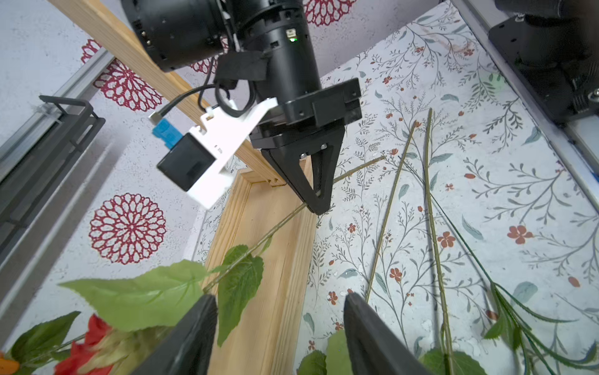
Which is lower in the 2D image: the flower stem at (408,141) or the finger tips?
In the 2D image, the finger tips appear lower than the flower stem at (408,141).
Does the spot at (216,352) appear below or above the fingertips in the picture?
In the picture, the spot at (216,352) is below the fingertips.
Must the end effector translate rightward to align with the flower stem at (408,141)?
yes
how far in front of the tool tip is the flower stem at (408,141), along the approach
Roughly 287 millimetres ahead of the tips.
